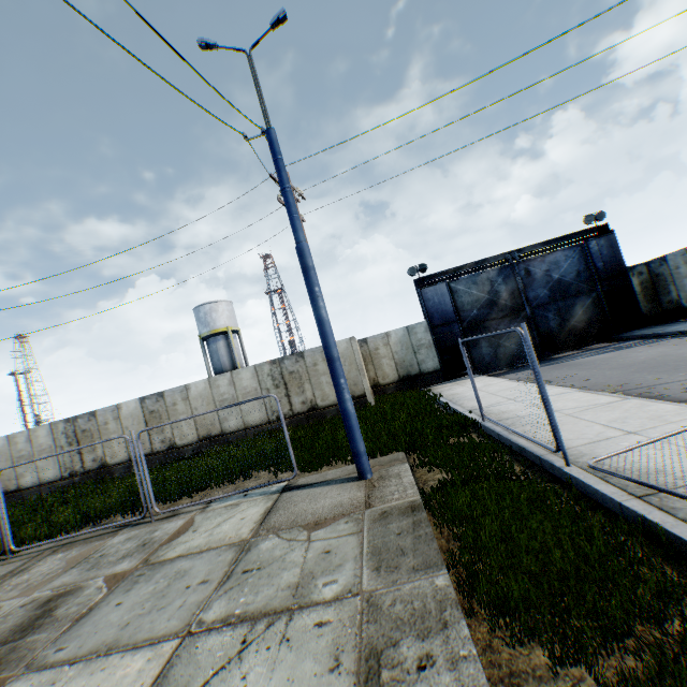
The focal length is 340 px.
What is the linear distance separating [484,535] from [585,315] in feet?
63.7

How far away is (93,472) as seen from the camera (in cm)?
1720

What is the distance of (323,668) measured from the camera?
2.79 m

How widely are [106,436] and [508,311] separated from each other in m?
22.3

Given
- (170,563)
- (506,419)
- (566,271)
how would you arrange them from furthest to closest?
(566,271)
(506,419)
(170,563)

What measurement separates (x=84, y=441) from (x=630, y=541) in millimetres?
21424

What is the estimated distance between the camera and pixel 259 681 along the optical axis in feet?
9.32

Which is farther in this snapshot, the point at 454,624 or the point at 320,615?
the point at 320,615

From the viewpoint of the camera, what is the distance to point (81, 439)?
17.4 m

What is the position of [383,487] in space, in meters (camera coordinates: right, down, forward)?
(0.73, 2.63, 6.27)

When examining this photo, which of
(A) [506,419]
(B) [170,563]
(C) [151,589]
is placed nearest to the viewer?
(C) [151,589]

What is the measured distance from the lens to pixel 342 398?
7074 millimetres

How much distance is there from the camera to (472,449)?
714 cm

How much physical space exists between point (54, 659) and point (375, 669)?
3.91 m

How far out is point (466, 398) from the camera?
12.6m

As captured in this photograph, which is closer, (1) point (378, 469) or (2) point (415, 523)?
(2) point (415, 523)

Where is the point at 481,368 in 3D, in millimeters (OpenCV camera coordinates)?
(7761, 1419, 19328)

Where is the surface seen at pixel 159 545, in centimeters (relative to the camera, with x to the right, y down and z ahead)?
(-349, 383, 651)

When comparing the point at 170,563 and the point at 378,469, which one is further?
the point at 378,469

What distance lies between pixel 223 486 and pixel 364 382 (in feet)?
26.2

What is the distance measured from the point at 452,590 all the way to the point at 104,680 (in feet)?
11.5

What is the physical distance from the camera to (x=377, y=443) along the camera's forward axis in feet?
29.9

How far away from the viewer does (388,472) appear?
7.00m
